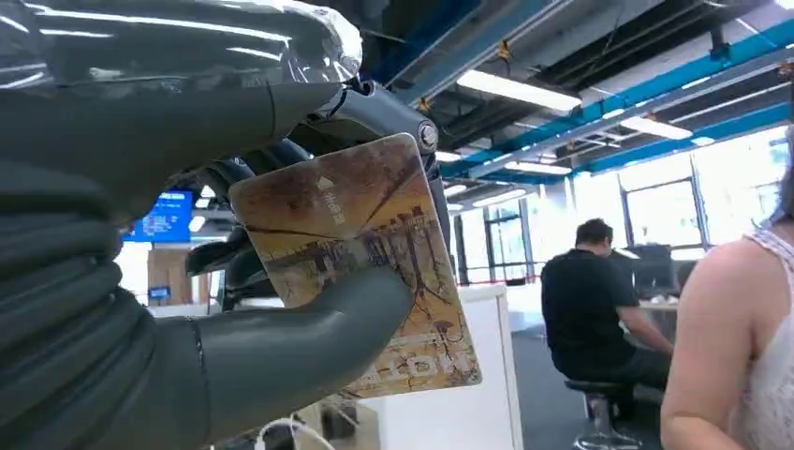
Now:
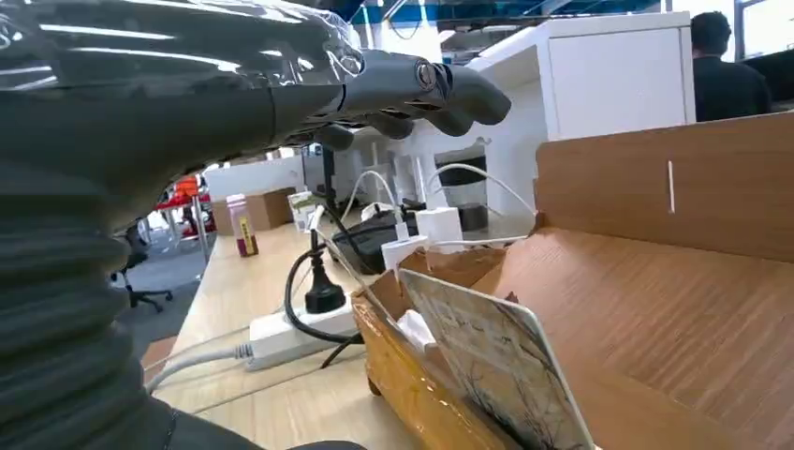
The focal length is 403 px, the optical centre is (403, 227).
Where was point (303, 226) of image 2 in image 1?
hidden
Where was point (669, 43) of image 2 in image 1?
[488, 311]
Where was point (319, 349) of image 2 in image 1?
out of view
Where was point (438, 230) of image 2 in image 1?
out of view
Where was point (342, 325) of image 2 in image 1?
out of view
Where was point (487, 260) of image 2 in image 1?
out of view
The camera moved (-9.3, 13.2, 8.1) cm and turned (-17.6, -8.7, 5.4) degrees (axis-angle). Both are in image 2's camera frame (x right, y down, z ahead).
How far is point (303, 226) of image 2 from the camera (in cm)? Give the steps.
Match in image 1: hidden, so can't triangulate
Depth ~ 110.9 cm
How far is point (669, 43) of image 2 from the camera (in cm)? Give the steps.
Match in image 1: (488, 311)
Lens distortion: small
Without the rotation = (488, 311) rotated by (17.6, 8.7, -5.4) degrees = (555, 175)
Parallax in y = 175 - 43 = 132 px
Pixels from centre = 175 - 227 = -52 px
Depth = (focal length * move down - pixels from centre * move ahead) / parallax = (403 * 13.2 - (-52) * 8.1) / 132 = (5319.6 - (-421.2)) / 132 = 5740.8 / 132 = 43.5 cm
